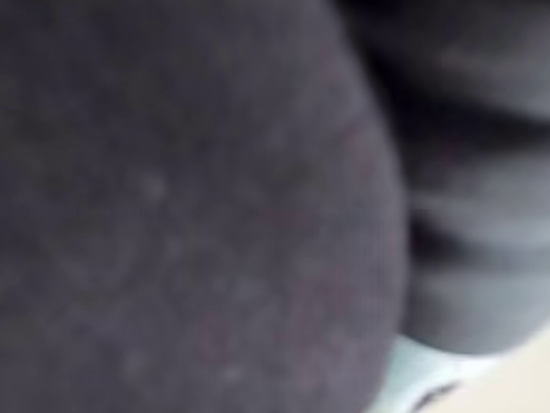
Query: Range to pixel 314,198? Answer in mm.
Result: 56 millimeters
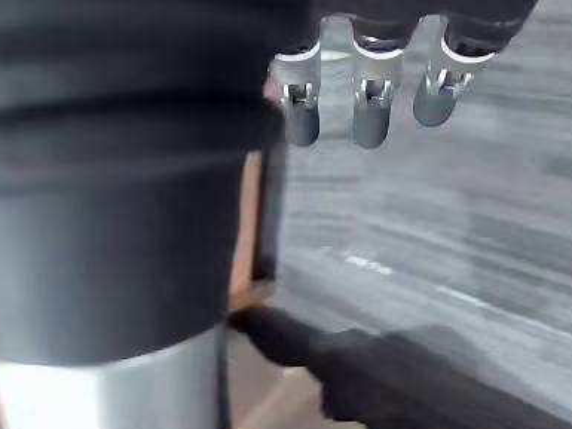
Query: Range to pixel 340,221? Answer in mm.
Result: 801 millimeters
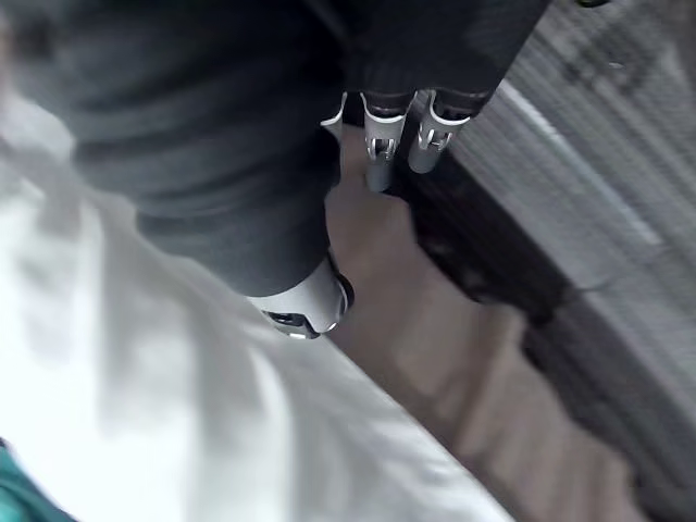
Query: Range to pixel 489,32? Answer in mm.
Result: 69 millimeters
